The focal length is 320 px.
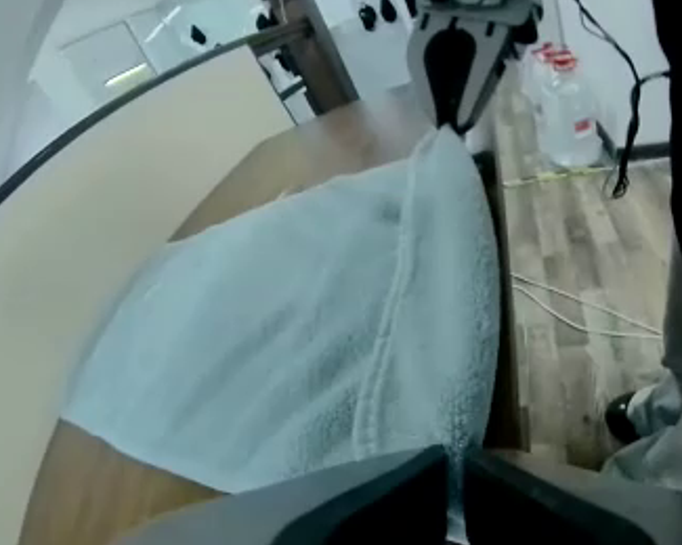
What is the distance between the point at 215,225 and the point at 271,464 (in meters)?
0.424

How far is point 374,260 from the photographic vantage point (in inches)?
8.41

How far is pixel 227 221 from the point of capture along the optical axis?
478mm

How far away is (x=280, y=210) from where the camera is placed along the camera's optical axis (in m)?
0.383

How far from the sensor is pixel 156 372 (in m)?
0.288

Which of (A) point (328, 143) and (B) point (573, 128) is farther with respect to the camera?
(B) point (573, 128)

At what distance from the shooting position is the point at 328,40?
1310 mm

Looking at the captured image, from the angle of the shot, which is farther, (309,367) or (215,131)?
(215,131)

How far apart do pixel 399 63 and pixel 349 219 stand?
3.184 metres

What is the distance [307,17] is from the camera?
1219mm

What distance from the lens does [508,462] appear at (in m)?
0.079

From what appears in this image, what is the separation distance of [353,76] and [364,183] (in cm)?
322.0

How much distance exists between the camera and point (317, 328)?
0.638 ft

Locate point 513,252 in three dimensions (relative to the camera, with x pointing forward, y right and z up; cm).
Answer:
(104.9, 62.8, 8.4)

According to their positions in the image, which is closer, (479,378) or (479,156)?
(479,378)

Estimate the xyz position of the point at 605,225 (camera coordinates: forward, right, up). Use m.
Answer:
(0.890, 0.952, 0.201)

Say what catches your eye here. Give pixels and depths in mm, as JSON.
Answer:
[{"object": "hem", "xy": [382, 328], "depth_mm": 166}]

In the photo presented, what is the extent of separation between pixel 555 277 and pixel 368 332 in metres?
0.975
